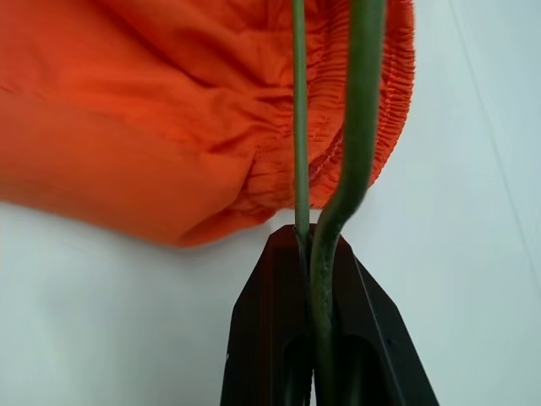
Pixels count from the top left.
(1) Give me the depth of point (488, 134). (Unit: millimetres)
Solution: roughly 252 millimetres
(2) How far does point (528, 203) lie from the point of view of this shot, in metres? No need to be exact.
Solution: roughly 0.27 metres
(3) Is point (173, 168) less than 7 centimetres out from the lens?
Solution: no
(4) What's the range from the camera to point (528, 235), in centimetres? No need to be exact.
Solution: roughly 27 centimetres
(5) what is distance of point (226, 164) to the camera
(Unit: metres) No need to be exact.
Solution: roughly 0.12 metres
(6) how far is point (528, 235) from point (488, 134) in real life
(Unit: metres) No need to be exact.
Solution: roughly 0.09 metres
